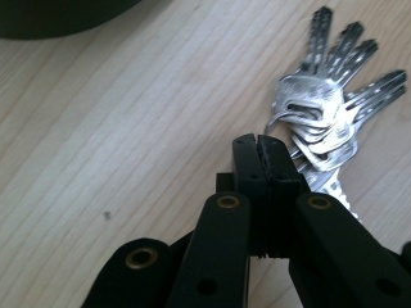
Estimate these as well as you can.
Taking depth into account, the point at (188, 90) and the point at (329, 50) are 6 cm apart.
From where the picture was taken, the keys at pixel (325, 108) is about 11 cm away.
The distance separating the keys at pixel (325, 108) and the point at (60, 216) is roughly 11 cm.
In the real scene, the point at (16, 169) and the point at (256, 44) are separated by 11 cm, point to point.
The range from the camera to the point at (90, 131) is 11 cm.
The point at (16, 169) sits 12 cm from the camera.
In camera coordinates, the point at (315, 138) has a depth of 11 cm.
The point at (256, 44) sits 11 cm from the camera.
